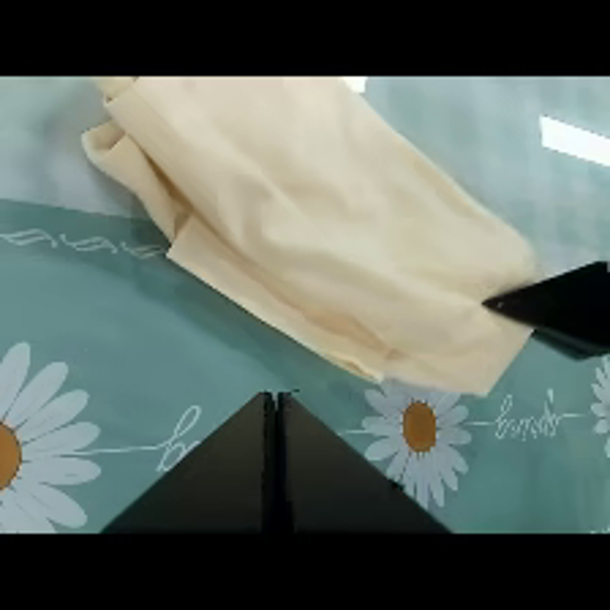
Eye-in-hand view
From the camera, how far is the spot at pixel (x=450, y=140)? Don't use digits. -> fifty-nine centimetres
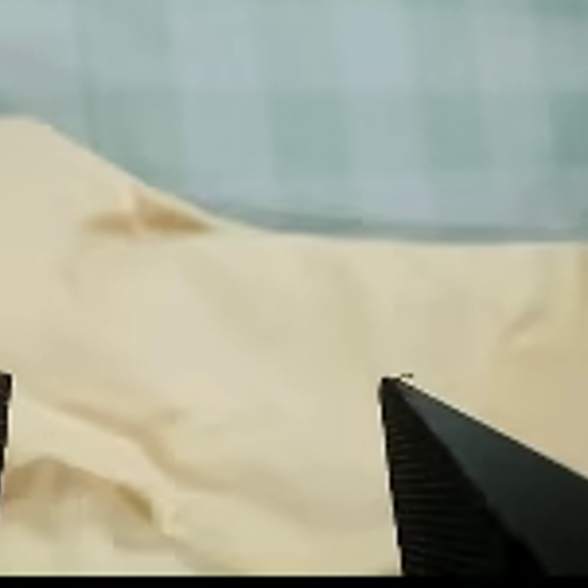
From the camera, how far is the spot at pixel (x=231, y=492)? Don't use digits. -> thirty-seven centimetres
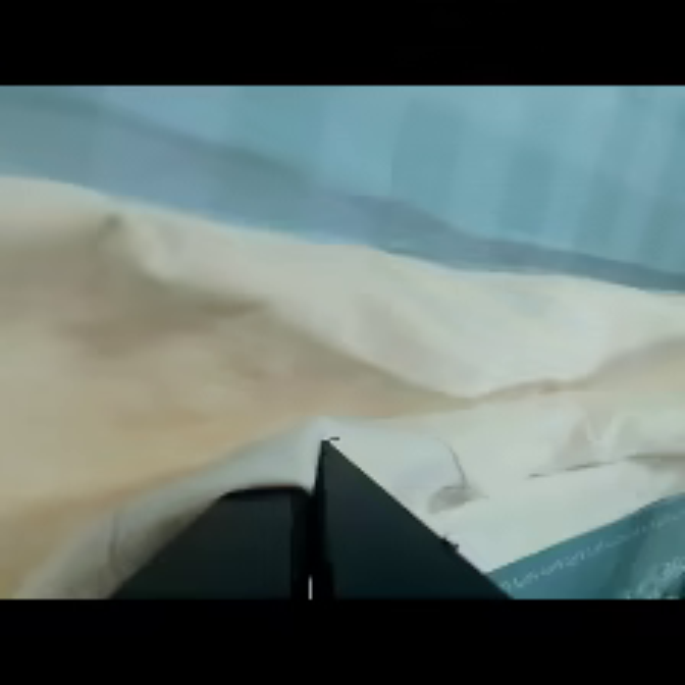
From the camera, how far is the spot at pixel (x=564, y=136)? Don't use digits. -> thirty-five centimetres
